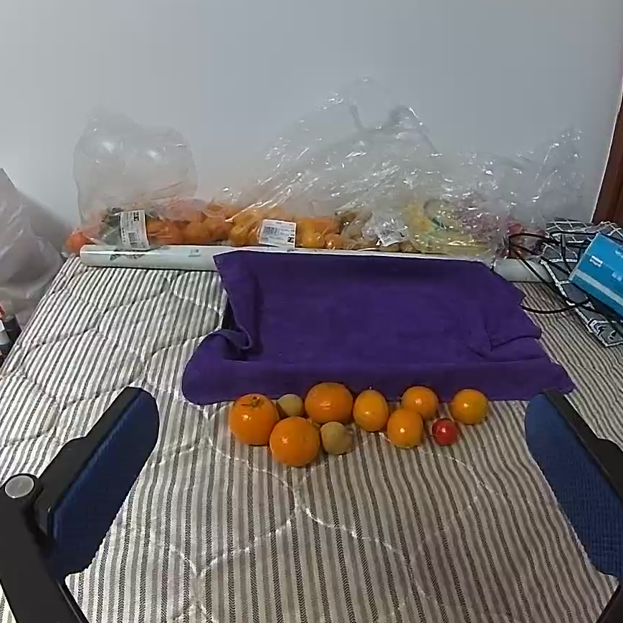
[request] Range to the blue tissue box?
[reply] I'd estimate 52.1cm.
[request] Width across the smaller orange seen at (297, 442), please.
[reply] Somewhere near 4.0cm.
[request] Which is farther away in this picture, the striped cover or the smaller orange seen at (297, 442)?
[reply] It's the smaller orange.
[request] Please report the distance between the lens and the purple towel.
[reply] Its depth is about 50.6cm.
